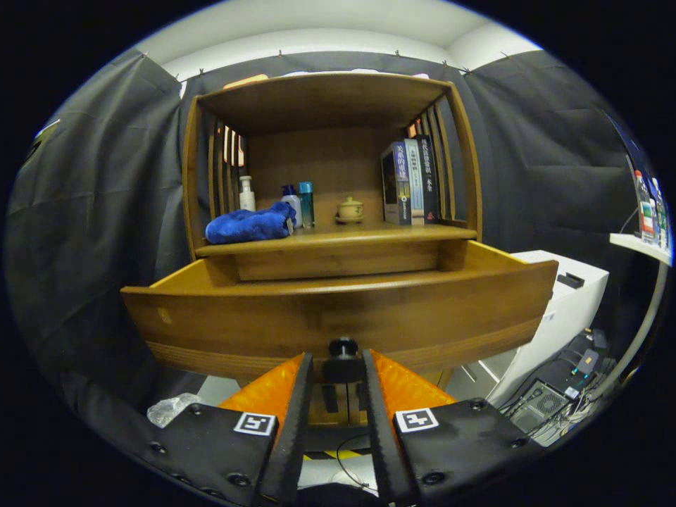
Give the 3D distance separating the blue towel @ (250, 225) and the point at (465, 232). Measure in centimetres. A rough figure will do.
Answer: Around 42 cm
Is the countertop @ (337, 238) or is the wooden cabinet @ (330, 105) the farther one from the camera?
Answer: The wooden cabinet
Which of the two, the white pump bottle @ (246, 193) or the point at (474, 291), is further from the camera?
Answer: The white pump bottle @ (246, 193)
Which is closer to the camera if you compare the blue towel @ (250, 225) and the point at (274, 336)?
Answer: The point at (274, 336)
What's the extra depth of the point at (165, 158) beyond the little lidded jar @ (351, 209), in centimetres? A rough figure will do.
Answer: Around 24 cm
